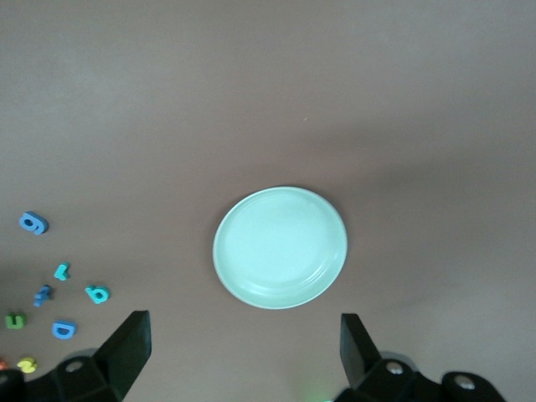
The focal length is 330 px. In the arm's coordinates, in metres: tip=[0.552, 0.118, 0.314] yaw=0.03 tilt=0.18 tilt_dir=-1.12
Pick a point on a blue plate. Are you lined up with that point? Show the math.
Blue plate: pixel (280, 249)
Going straight down, the gripper lands at: (243, 182)
Error right in the picture ≈ 0.053 m
Error up in the picture ≈ -0.106 m
Picture right, in the arm's axes = (cos(yaw), sin(yaw)) = (cos(0.03), sin(0.03)) = (1.000, 0.030)
Picture up, in the arm's axes = (-sin(yaw), cos(yaw)) = (-0.030, 1.000)
Move = error right * picture right + error up * picture up = 0.053 * (1.000, 0.030) + (-0.106) * (-0.030, 1.000) = (0.056, -0.104) m
New position = tip + move = (0.552, 0.118) + (0.056, -0.104) = (0.608, 0.014) m
Distance to move = sqrt(0.056^2 + (-0.104)^2) = 0.118 m
Lined up (within 0.02 m)? 0.118 >= 0.02, so no
